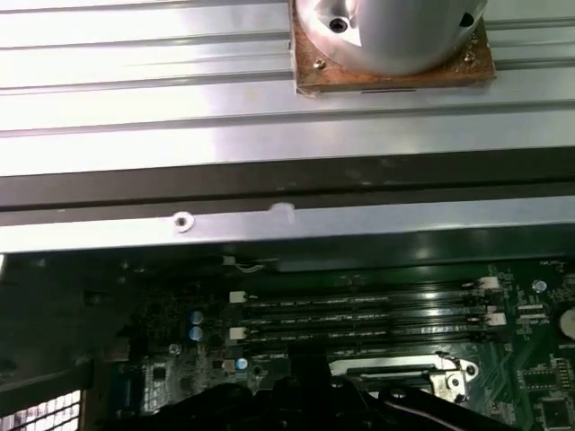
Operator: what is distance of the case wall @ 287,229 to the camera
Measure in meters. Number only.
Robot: 0.081
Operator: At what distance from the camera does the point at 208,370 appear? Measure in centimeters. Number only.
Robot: 21.2
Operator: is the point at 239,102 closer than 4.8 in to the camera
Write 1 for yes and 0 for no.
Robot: 0
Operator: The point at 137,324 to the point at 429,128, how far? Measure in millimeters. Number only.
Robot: 250
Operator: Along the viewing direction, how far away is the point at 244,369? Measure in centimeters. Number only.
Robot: 21.1
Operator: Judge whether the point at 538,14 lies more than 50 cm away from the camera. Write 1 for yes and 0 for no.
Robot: 0
